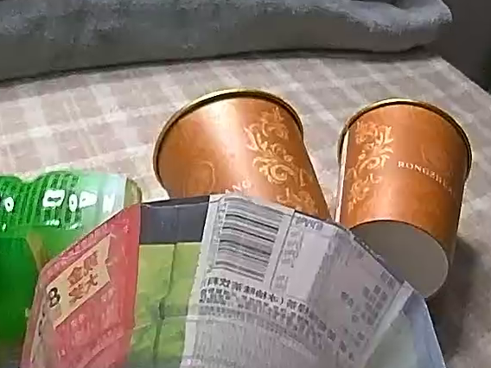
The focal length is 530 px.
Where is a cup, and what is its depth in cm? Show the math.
Position in the image: (404, 153)
Endpoints: (340, 181), (461, 206)
Apparent span = sqrt((461 - 340)^2 + (206 - 181)^2) = 124 px
True span ≈ 5.5 cm
Depth = focal length * true span / apparent span = 530 * 5.5 / 124 = 23.5 cm
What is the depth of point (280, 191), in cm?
19.3
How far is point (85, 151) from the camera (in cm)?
28.6
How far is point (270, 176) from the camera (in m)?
0.20
